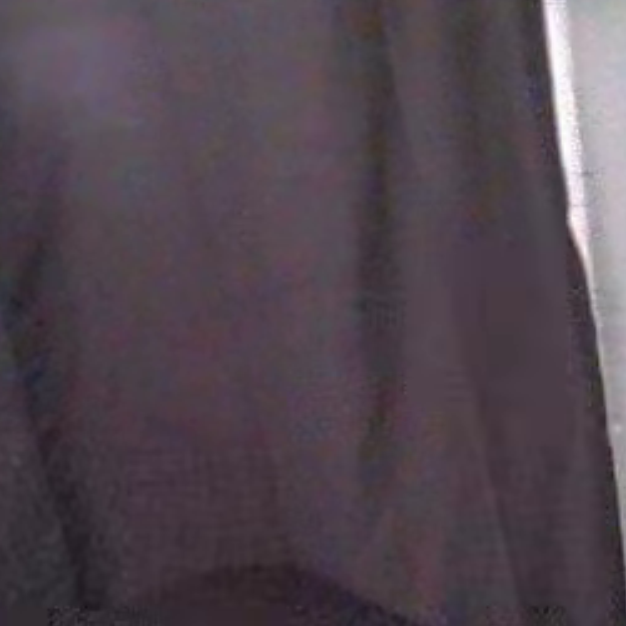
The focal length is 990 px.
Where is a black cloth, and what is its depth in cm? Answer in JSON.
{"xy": [240, 56], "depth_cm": 80.6}
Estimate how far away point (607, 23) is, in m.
0.80
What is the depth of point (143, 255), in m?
0.82
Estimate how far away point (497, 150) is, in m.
0.85
